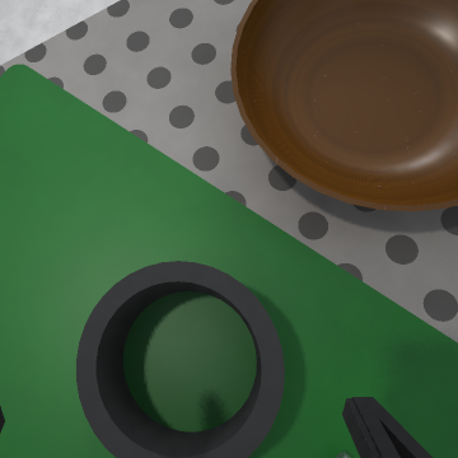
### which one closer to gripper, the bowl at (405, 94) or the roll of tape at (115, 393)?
The roll of tape

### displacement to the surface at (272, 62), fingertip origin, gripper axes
Right: 6.5 cm / up: 5.4 cm / forward: 20.7 cm

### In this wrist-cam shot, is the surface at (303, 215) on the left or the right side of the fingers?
Right

